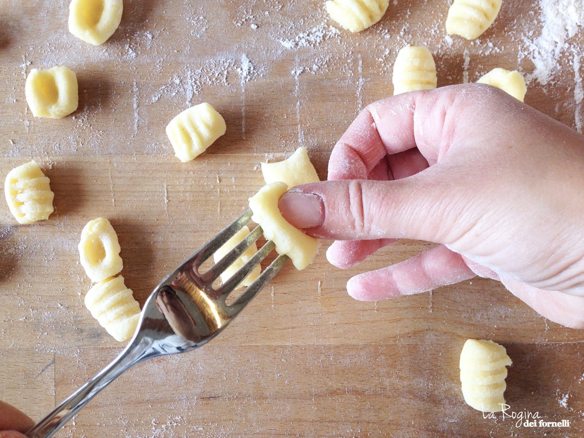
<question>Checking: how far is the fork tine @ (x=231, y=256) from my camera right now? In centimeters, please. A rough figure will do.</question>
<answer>Estimated at 23 cm.</answer>
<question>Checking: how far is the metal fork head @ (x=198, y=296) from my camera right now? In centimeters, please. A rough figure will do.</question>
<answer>Estimated at 23 cm.</answer>
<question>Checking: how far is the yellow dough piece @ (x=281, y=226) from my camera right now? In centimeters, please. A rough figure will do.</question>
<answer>Estimated at 22 cm.</answer>
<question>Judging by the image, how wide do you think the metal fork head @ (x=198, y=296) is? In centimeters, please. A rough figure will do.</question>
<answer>3 cm or so.</answer>
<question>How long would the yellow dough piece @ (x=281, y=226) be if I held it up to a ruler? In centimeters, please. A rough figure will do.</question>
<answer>3 cm, roughly.</answer>
